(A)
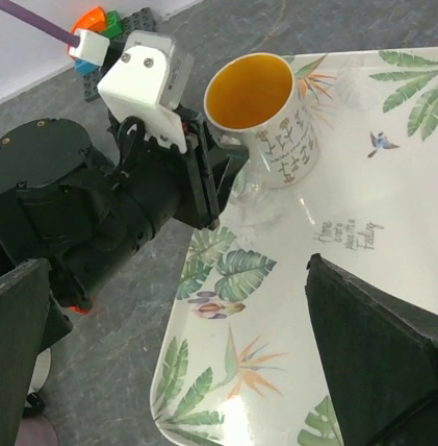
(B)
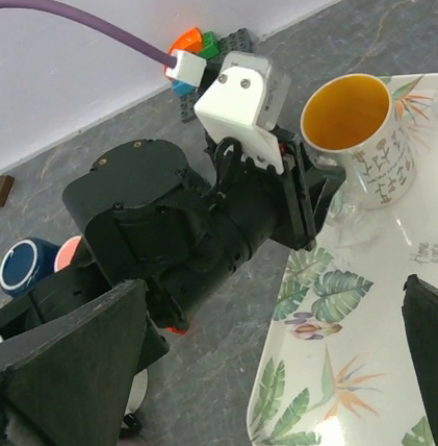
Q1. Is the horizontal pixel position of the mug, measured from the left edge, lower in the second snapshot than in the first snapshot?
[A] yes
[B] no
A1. [B]

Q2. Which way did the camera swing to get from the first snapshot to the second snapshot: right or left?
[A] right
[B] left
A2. [B]

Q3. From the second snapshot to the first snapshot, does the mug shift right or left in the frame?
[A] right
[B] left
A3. [B]

